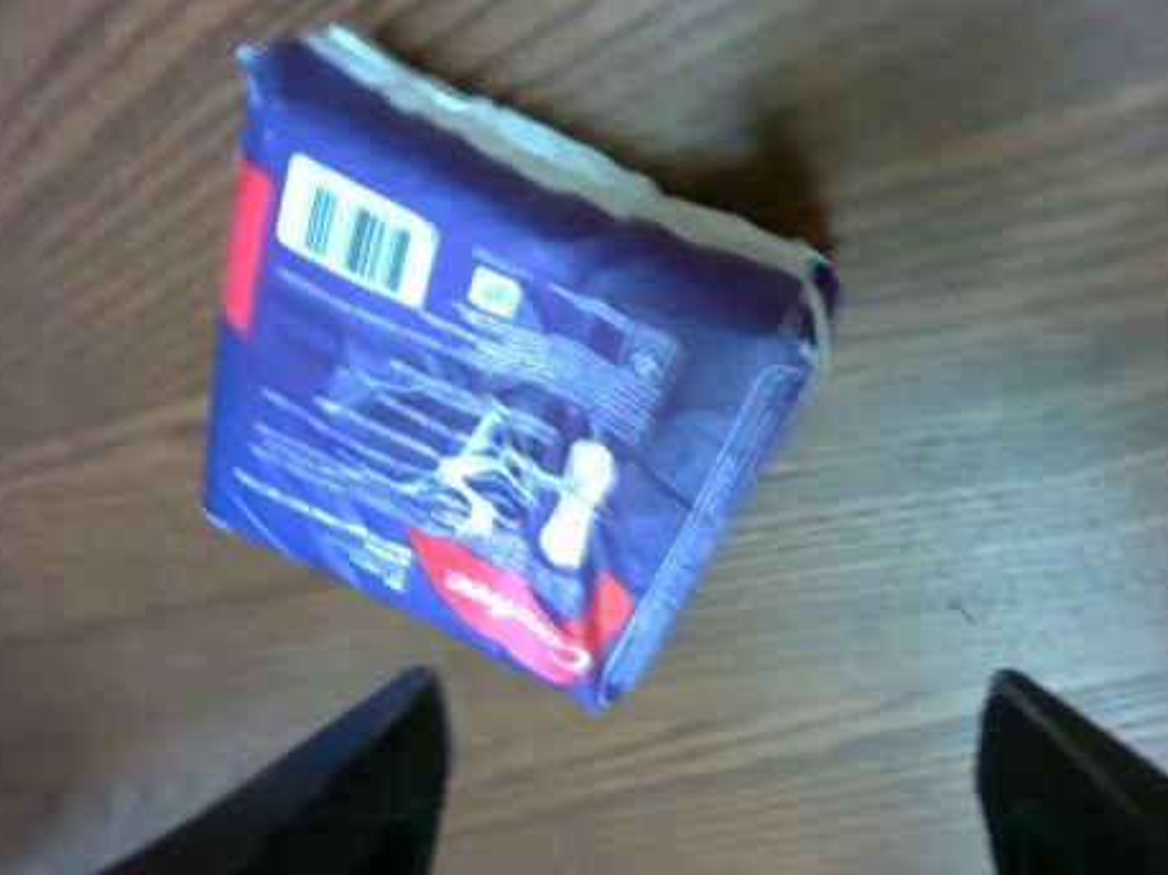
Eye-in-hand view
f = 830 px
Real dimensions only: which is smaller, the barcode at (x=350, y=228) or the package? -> The barcode.
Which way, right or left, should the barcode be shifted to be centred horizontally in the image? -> Right.
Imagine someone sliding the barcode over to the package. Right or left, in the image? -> Right.
